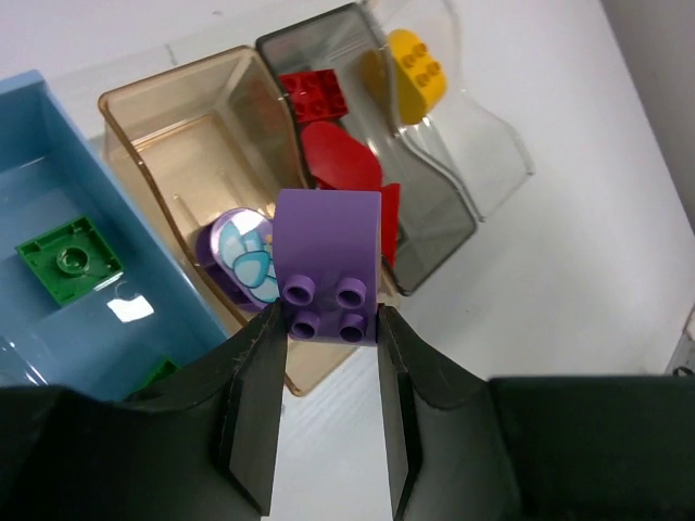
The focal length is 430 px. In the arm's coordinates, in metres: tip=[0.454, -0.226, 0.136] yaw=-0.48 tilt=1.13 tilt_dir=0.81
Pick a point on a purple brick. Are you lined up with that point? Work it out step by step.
Purple brick: pixel (326, 232)
Where the gripper would land if it went straight down: (332, 314)
Offset right in the picture ≈ -0.017 m
Offset up in the picture ≈ 0.022 m
Picture right, in the arm's axes = (cos(yaw), sin(yaw)) = (cos(-0.48), sin(-0.48)) = (0.887, -0.462)
Picture up, in the arm's axes = (-sin(yaw), cos(yaw)) = (0.462, 0.887)
Move = offset right · picture right + offset up · picture up = -0.017 · (0.887, -0.462) + 0.022 · (0.462, 0.887) = (-0.005, 0.027) m
New position = tip + move = (0.454, -0.226) + (-0.005, 0.027) = (0.449, -0.199) m
Length of the move = √((-0.005)² + 0.027²) = 0.027 m
Lined up (within 0.02 m)? 0.027 ≥ 0.02, so no
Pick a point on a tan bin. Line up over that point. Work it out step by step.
Tan bin: pixel (185, 163)
Where the gripper would land if it went straight down: (332, 314)
Offset right in the picture ≈ -0.036 m
Offset up in the picture ≈ 0.094 m
Picture right, in the arm's axes = (cos(yaw), sin(yaw)) = (cos(-0.48), sin(-0.48)) = (0.887, -0.462)
Picture up, in the arm's axes = (-sin(yaw), cos(yaw)) = (0.462, 0.887)
Move = offset right · picture right + offset up · picture up = -0.036 · (0.887, -0.462) + 0.094 · (0.462, 0.887) = (0.011, 0.100) m
New position = tip + move = (0.454, -0.226) + (0.011, 0.100) = (0.465, -0.126) m
Length of the move = √(0.011² + 0.100²) = 0.101 m
Already lined up (within 0.02 m)? 0.101 ≥ 0.02, so no
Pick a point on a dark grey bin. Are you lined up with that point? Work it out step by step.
Dark grey bin: pixel (434, 212)
Where the gripper would land if it went straight down: (332, 314)
Offset right in the picture ≈ 0.128 m
Offset up in the picture ≈ 0.079 m
Picture right, in the arm's axes = (cos(yaw), sin(yaw)) = (cos(-0.48), sin(-0.48)) = (0.887, -0.462)
Picture up, in the arm's axes = (-sin(yaw), cos(yaw)) = (0.462, 0.887)
Move = offset right · picture right + offset up · picture up = 0.128 · (0.887, -0.462) + 0.079 · (0.462, 0.887) = (0.150, 0.011) m
New position = tip + move = (0.454, -0.226) + (0.150, 0.011) = (0.604, -0.215) m
Length of the move = √(0.150² + 0.011²) = 0.150 m
Lined up (within 0.02 m)? 0.150 ≥ 0.02, so no
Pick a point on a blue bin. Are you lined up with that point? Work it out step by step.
Blue bin: pixel (43, 163)
Where the gripper would land if it went straight down: (332, 314)
Offset right in the picture ≈ -0.102 m
Offset up in the picture ≈ 0.079 m
Picture right, in the arm's axes = (cos(yaw), sin(yaw)) = (cos(-0.48), sin(-0.48)) = (0.887, -0.462)
Picture up, in the arm's axes = (-sin(yaw), cos(yaw)) = (0.462, 0.887)
Move = offset right · picture right + offset up · picture up = -0.102 · (0.887, -0.462) + 0.079 · (0.462, 0.887) = (-0.054, 0.117) m
New position = tip + move = (0.454, -0.226) + (-0.054, 0.117) = (0.400, -0.109) m
Length of the move = √((-0.054)² + 0.117²) = 0.129 m
Lined up (within 0.02 m)? 0.129 ≥ 0.02, so no
